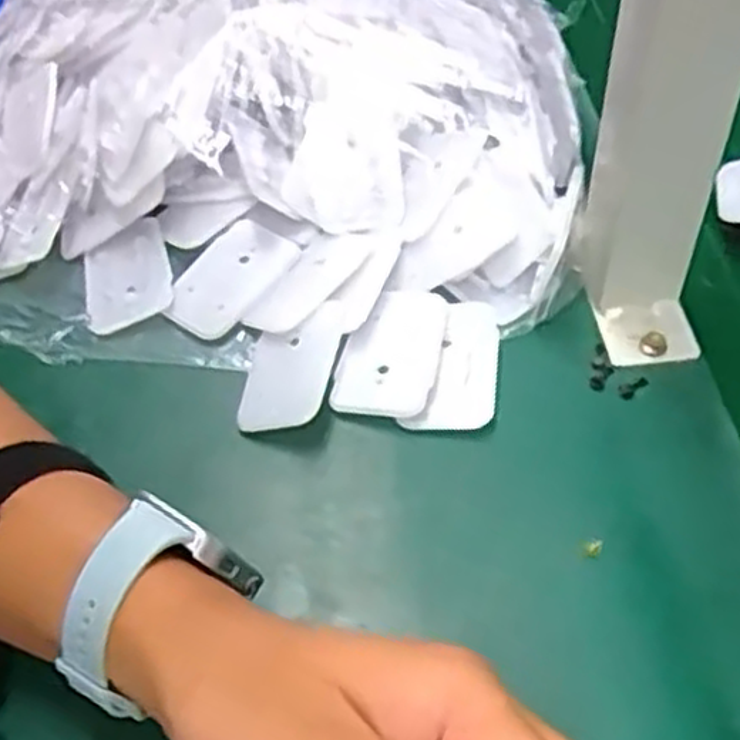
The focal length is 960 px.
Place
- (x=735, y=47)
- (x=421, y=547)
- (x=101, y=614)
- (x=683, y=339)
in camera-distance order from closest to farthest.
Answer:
(x=101, y=614)
(x=421, y=547)
(x=683, y=339)
(x=735, y=47)

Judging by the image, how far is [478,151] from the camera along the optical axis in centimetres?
46.0

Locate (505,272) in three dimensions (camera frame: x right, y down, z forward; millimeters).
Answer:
(64, -46, 454)

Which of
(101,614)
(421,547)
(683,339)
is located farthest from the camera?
(683,339)

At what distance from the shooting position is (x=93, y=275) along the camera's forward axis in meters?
0.481

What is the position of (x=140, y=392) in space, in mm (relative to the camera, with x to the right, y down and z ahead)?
(-107, 10, 441)

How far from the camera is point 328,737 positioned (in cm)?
23.0

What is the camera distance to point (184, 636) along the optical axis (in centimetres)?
27.5

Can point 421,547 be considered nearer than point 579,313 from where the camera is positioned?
Yes

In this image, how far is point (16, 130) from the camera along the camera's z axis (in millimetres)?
505

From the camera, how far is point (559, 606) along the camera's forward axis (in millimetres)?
366

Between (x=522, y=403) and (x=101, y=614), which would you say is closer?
(x=101, y=614)

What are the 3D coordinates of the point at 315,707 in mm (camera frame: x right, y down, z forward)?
(-14, 83, 237)

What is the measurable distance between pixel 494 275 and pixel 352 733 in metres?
0.267

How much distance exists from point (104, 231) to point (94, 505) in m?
0.213

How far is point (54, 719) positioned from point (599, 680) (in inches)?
7.81

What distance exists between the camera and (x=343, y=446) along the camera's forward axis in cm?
41.5

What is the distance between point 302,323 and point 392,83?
0.455ft

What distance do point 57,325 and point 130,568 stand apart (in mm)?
203

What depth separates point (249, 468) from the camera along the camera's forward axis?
41.4 centimetres

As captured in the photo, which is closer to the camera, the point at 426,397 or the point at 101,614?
the point at 101,614

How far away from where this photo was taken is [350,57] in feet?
1.625

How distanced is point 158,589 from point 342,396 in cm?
15.1
